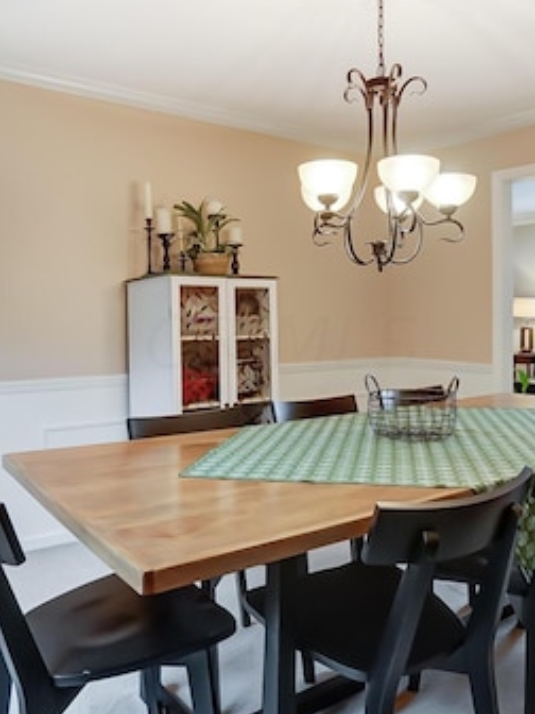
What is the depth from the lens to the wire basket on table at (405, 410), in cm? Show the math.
Edges: (367, 405), (456, 408)
Real span parallel to the image plane: about 27.9 cm
Apparent span = sqrt((456 - 367)^2 + (408 - 405)^2) = 89 px
Focal length: about 650 px
Distance = focal length * real span / apparent span = 650 * 27.9 / 89 = 203.8 cm
